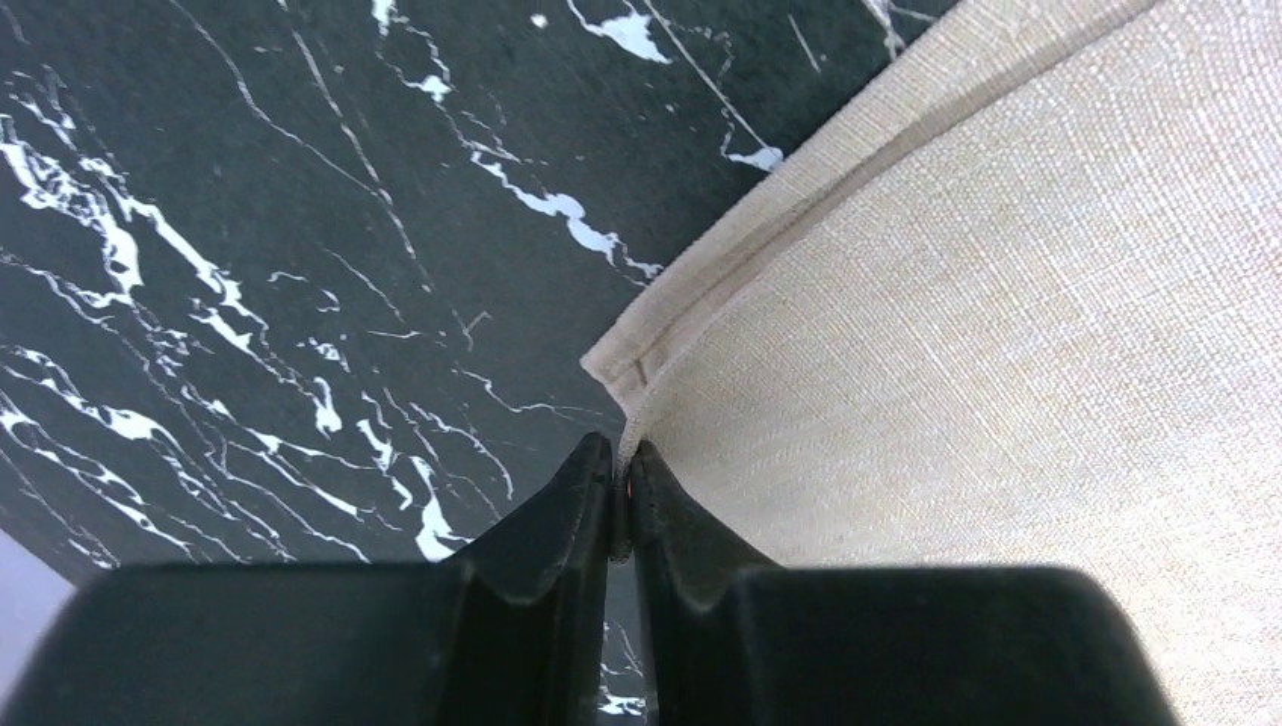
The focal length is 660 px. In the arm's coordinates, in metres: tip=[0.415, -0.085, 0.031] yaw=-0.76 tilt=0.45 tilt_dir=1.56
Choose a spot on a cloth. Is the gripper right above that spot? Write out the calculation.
Cloth: pixel (945, 363)
Where the gripper would land: (636, 414)
Gap right in the picture ≈ 0.064 m
Gap up in the picture ≈ 0.027 m
Picture right, in the arm's axes = (cos(yaw), sin(yaw)) = (cos(-0.76), sin(-0.76)) = (0.725, -0.689)
Picture up, in the arm's axes = (-sin(yaw), cos(yaw)) = (0.689, 0.725)
Move = gap right × picture right + gap up × picture up = 0.064 × (0.725, -0.689) + 0.027 × (0.689, 0.725) = (0.065, -0.025) m
New position = tip + move = (0.415, -0.085) + (0.065, -0.025) = (0.480, -0.110) m
Distance to move = √(0.065² + (-0.025)²) = 0.070 m
Lined up (within 0.02 m)? 0.070 ≥ 0.02, so no
